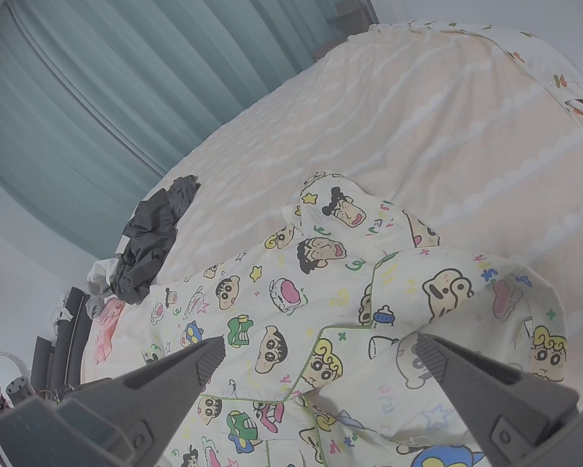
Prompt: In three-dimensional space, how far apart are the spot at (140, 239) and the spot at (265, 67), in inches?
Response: Somewhere around 47.8 in.

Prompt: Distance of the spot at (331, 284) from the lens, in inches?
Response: About 8.0 in from the camera.

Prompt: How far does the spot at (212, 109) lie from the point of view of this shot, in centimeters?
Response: 122.6 cm or so.

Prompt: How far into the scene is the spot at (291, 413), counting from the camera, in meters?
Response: It's 0.153 m away.

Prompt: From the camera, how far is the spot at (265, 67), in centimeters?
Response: It's roughly 108.7 cm from the lens.

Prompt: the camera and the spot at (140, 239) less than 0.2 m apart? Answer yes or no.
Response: no

